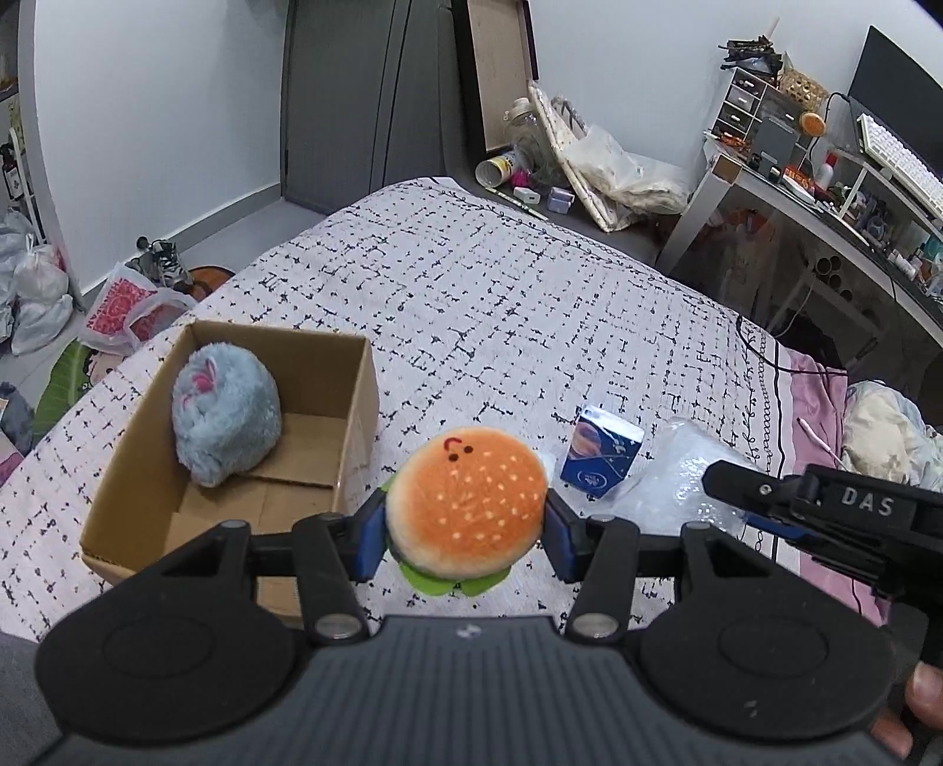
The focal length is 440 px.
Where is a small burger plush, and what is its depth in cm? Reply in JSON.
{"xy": [466, 498], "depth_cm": 12.0}
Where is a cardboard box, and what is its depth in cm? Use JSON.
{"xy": [148, 506], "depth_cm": 23.9}
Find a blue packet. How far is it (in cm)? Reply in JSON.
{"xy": [607, 442], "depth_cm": 31.2}
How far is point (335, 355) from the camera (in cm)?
31.1
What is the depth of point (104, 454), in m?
0.286
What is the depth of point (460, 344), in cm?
44.6
